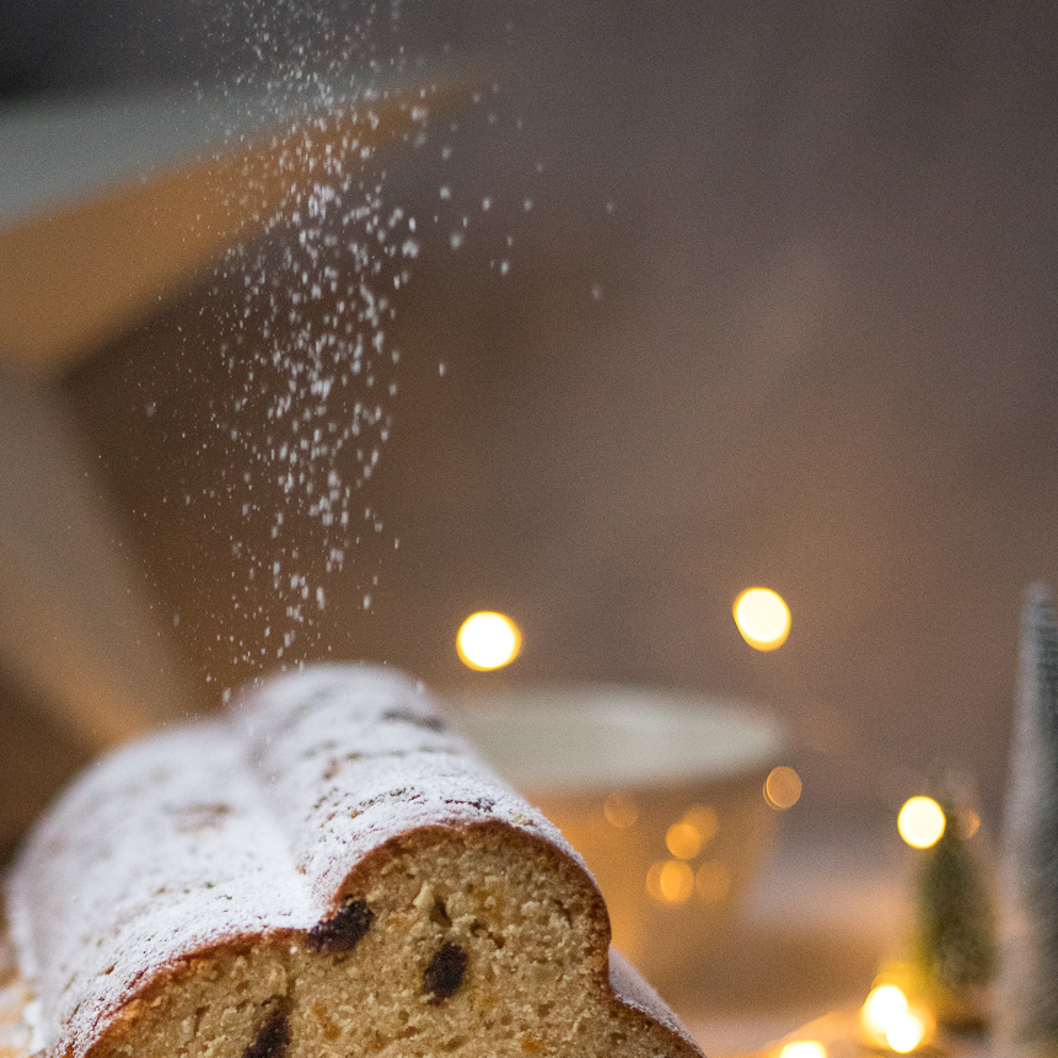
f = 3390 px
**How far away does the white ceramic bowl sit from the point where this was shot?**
The depth of the white ceramic bowl is 28.5 in.

